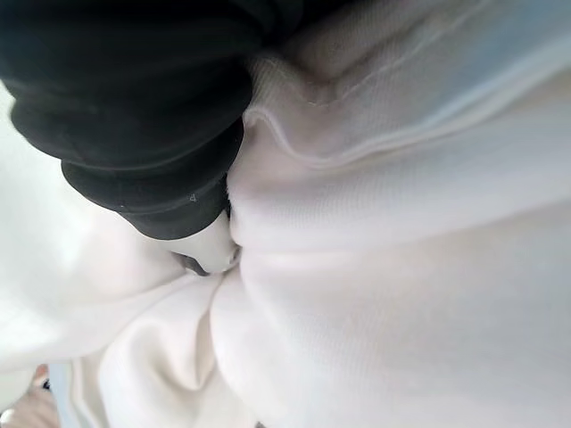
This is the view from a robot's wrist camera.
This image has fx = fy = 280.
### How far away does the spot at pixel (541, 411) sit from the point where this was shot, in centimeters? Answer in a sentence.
The camera is separated from the spot at pixel (541, 411) by 9.1 centimeters.

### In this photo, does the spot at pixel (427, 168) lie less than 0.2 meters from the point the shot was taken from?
Yes

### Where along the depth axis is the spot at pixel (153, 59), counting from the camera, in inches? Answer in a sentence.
From the viewpoint of this photo, the spot at pixel (153, 59) is 2.1 inches away.

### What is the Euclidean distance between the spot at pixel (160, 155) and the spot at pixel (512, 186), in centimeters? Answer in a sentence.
The Euclidean distance from the spot at pixel (160, 155) to the spot at pixel (512, 186) measures 9.6 centimeters.

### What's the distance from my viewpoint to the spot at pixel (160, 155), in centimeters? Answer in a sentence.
In camera coordinates, the spot at pixel (160, 155) has a depth of 6.2 centimeters.

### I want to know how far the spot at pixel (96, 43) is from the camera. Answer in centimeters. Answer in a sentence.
In this image, the depth of the spot at pixel (96, 43) is roughly 4.5 centimeters.

